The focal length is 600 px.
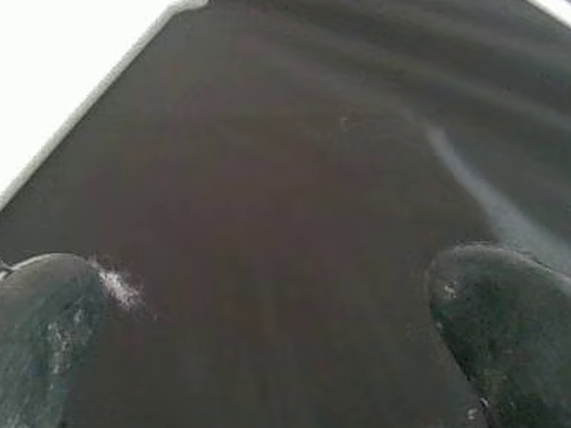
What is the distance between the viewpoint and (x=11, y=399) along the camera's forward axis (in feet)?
0.206

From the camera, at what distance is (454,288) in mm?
97

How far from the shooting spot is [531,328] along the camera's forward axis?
79mm

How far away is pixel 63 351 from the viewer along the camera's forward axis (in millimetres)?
77

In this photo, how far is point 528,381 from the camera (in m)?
0.077

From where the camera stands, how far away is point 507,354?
82 millimetres

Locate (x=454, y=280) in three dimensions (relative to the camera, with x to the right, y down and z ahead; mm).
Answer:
(26, 11, 98)

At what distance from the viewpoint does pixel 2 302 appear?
0.073 m

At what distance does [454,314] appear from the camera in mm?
97

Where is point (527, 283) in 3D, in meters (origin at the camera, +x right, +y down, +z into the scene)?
(0.033, 0.010, 0.085)

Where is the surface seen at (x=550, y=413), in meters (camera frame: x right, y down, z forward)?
(0.030, 0.023, 0.072)

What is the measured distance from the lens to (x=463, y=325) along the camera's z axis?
94mm
